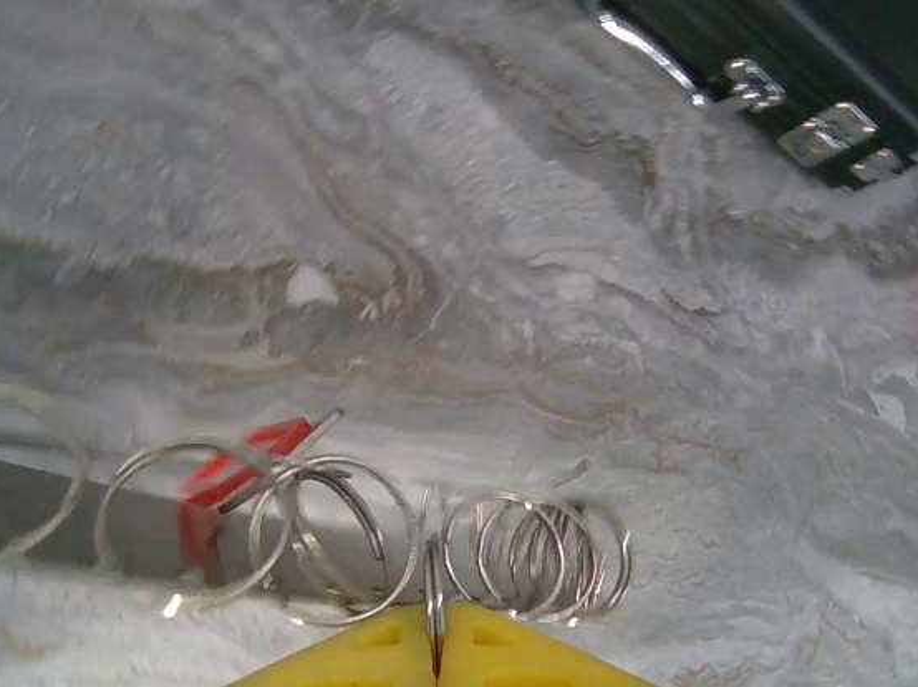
Input: Determine whether the black case near <840, 78> must be displaced right or left in the image frame to align with the gripper.
Output: left
Input: Determine whether the red key near <201, 522> lies to the left or right of the gripper fingers in image coordinates.
Output: left
Input: quick one: in the image, would the red key near <201, 522> go down or up to get to the black case near <840, 78>?
Output: up
